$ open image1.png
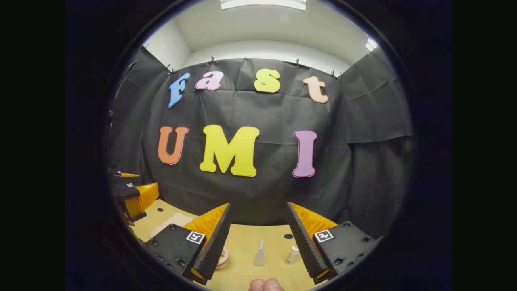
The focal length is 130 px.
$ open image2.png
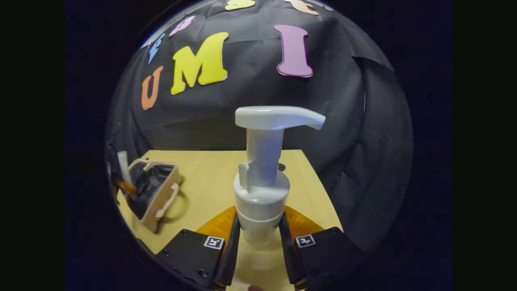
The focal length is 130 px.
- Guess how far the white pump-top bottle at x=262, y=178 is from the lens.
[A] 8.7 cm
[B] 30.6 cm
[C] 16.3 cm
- [A]
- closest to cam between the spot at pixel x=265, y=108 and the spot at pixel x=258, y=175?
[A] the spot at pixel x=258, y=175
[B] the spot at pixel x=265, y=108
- [B]
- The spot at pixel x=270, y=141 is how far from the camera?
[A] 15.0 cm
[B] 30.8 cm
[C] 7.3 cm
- [C]
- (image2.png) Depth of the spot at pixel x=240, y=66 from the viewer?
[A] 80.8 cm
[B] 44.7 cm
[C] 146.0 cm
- [B]
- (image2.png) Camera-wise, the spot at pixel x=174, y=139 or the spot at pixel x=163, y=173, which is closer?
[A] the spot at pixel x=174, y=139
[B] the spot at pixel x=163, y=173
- [B]
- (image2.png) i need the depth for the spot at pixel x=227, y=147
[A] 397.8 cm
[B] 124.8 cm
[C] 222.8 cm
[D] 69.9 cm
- [D]
